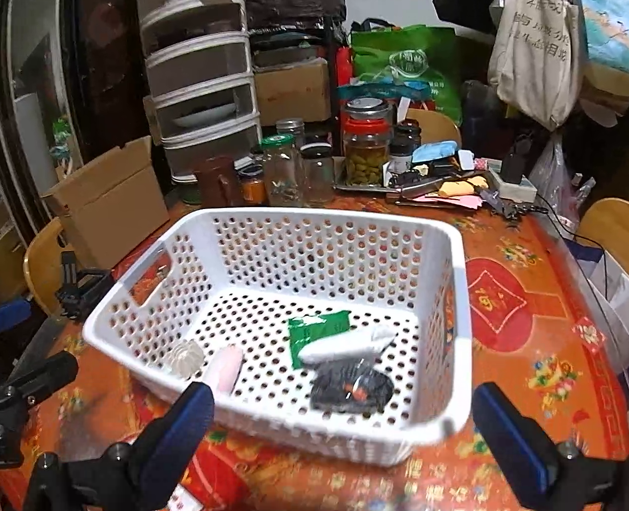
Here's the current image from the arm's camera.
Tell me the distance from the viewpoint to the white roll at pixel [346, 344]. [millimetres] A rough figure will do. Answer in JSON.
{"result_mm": 262}

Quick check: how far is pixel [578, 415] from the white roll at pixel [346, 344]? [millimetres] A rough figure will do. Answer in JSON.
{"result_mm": 268}

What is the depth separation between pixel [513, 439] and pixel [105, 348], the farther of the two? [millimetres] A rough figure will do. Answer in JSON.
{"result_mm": 129}

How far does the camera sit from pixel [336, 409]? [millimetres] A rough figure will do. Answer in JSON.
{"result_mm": 241}

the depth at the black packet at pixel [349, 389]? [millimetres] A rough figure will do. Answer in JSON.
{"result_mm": 232}

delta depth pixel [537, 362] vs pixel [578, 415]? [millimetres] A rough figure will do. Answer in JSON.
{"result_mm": 66}

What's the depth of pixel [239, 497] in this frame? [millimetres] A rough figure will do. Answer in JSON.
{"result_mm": 198}

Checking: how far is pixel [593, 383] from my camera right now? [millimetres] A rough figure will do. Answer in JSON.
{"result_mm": 216}

